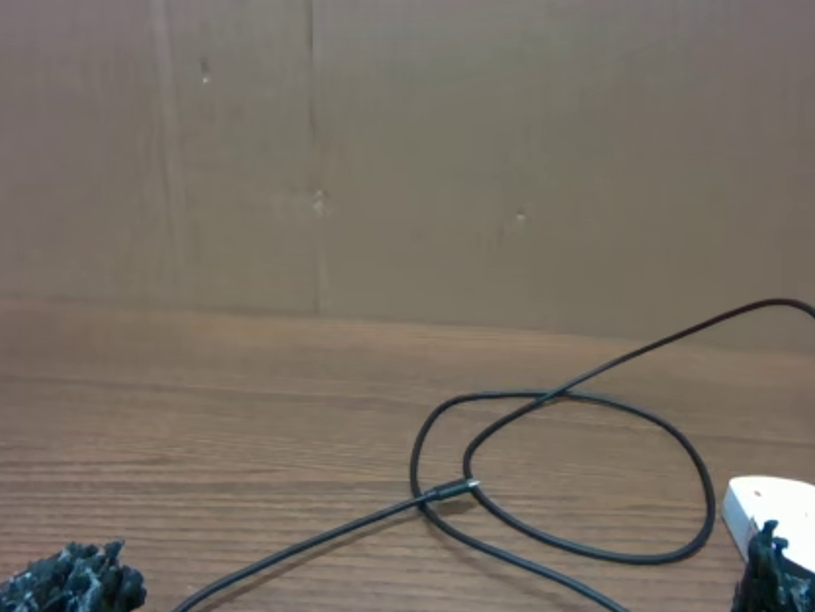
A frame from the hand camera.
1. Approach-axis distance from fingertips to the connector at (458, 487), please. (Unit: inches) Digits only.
9.7
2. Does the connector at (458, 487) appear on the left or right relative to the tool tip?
right
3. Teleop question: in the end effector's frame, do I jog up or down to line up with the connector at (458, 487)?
down
